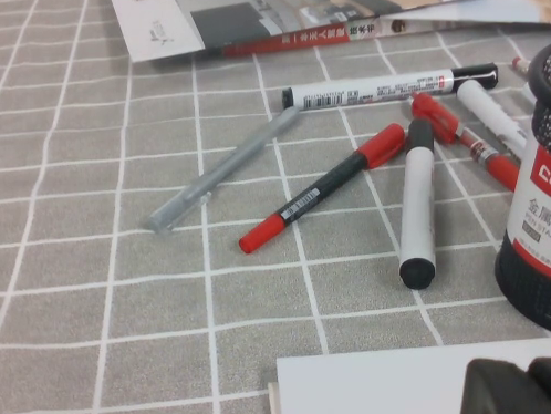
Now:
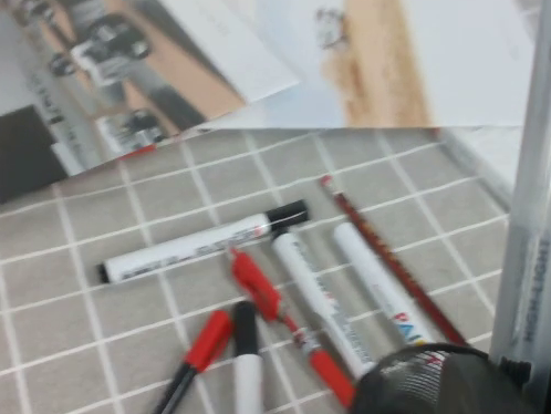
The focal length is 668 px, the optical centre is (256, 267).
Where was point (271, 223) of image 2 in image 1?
[456, 78]
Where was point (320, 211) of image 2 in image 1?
[510, 82]
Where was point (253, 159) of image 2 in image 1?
[443, 51]
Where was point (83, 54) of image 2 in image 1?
out of view
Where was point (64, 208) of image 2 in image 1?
[260, 68]
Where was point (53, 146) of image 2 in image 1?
[260, 20]
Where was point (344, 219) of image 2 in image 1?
hidden
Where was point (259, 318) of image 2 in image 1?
[436, 140]
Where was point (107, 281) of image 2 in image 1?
[289, 104]
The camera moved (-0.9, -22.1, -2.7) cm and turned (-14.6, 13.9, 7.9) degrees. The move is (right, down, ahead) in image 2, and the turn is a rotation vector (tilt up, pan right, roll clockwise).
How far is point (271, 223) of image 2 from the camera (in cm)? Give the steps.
In image 1: (456, 78)
Lens distortion: small
With the camera's turn undone = (456, 78) rotated by (14.6, -13.9, -7.9) degrees = (259, -130)
Shift in y = -130 - 223 = -353 px
Pixels from centre = -130 - 267 = -397 px
Depth = (focal length * move down - pixels from centre * move ahead) / shift = (668 * (-22.1) - (-397) * (-2.7)) / (-353) = (-14762.8 - 1071.9) / (-353) = -15834.7 / (-353) = 44.9 cm
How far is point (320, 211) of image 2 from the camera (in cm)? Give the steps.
In image 1: (510, 82)
Lens distortion: small
With the camera's turn undone = (510, 82) rotated by (14.6, -13.9, -7.9) degrees = (314, -128)
Shift in y = -128 - 211 = -339 px
Pixels from centre = -128 - 267 = -395 px
Depth = (focal length * move down - pixels from centre * move ahead) / shift = (668 * (-22.1) - (-395) * (-2.7)) / (-339) = (-14762.8 - 1066.5) / (-339) = -15829.3 / (-339) = 46.7 cm
